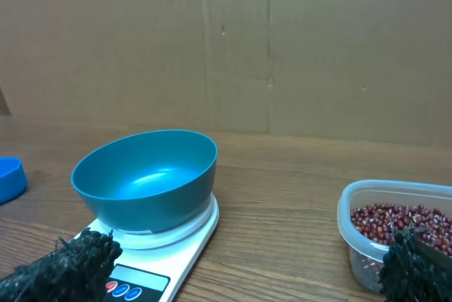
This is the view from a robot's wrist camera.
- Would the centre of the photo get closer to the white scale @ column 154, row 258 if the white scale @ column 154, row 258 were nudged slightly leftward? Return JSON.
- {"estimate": "no"}
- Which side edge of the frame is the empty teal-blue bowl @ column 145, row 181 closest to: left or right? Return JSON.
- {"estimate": "left"}
